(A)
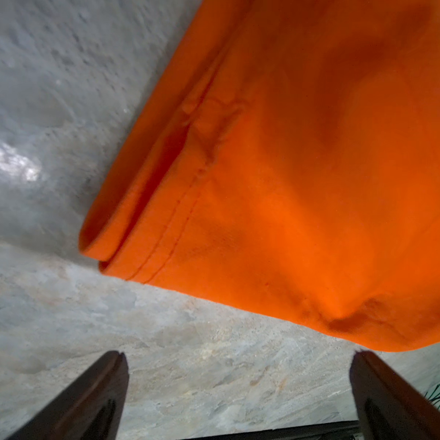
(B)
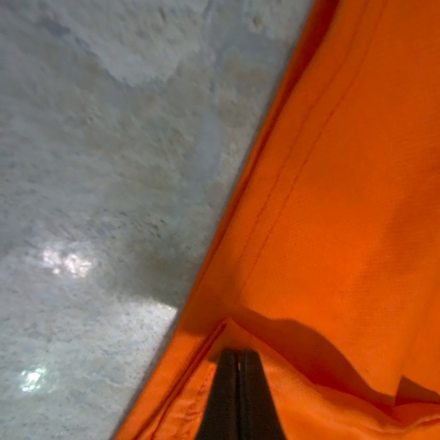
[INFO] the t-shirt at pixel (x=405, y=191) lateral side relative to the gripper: Right.
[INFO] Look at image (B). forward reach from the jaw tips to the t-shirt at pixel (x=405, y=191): 3 cm.
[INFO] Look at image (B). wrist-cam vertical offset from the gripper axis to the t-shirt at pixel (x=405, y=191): 6 cm up.
